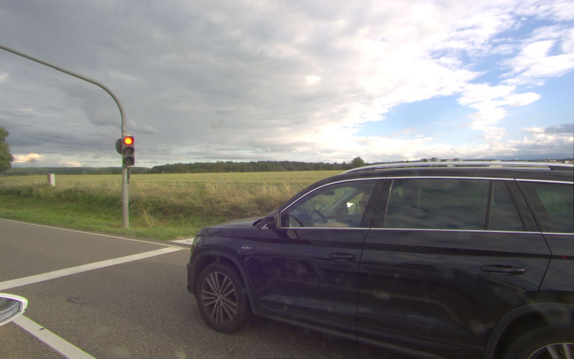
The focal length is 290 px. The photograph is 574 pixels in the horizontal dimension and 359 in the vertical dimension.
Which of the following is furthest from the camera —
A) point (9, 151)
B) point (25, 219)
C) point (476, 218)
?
point (9, 151)

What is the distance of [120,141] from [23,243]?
473 centimetres

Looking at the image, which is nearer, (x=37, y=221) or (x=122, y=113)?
(x=122, y=113)

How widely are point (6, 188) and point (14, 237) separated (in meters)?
28.8

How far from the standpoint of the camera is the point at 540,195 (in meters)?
1.93

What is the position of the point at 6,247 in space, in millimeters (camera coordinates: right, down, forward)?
(-7143, 1537, 7459)

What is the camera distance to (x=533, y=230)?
183 centimetres

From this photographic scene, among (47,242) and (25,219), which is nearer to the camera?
(47,242)

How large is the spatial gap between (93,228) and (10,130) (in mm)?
40651

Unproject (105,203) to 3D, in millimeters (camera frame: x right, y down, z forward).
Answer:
(-11446, 1135, 18431)

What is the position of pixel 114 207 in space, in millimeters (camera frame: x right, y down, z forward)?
(-10338, 1298, 17552)

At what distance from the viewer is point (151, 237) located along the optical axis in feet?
29.2

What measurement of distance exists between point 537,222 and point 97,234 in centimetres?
1072

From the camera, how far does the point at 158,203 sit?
15324 millimetres

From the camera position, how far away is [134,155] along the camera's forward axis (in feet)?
37.7

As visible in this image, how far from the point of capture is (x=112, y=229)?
10353mm

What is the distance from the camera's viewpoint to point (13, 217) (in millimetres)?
14769

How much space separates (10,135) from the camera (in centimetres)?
3829

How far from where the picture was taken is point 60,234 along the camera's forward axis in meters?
9.41

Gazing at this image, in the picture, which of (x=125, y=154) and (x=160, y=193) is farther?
(x=160, y=193)

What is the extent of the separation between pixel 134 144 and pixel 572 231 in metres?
12.5

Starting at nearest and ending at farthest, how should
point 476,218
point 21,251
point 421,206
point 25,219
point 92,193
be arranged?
1. point 476,218
2. point 421,206
3. point 21,251
4. point 25,219
5. point 92,193

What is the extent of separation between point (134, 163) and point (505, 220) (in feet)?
39.6
